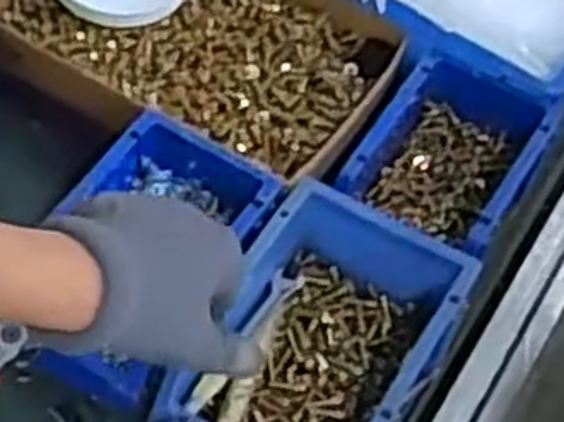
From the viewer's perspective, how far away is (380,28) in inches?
30.77

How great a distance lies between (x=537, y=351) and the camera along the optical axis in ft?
2.400

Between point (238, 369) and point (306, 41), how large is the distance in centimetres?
31.6

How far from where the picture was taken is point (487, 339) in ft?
2.408

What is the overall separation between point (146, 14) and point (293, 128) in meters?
0.132

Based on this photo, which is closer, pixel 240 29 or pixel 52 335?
pixel 52 335

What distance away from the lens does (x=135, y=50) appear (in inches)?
29.78

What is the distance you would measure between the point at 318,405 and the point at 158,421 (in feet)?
0.341

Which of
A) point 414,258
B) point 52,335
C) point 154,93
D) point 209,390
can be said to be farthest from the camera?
point 154,93

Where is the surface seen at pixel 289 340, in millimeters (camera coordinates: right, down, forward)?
(5, 79, 662)

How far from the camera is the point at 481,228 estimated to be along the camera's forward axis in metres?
0.675

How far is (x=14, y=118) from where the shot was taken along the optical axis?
2.488 ft

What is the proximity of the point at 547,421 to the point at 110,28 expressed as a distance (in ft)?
1.296

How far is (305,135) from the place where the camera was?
731 mm

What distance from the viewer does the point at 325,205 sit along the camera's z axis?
2.179 ft

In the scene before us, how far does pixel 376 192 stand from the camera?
0.737m

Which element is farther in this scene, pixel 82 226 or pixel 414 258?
pixel 414 258

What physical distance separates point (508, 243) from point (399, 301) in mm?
122

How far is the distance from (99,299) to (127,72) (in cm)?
30.4

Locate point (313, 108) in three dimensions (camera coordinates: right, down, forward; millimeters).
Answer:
(21, -70, 752)

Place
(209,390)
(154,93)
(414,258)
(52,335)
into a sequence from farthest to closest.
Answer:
1. (154,93)
2. (414,258)
3. (209,390)
4. (52,335)

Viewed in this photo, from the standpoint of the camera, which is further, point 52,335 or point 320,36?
point 320,36

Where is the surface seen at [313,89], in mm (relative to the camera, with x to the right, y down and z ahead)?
(22, -83, 764)
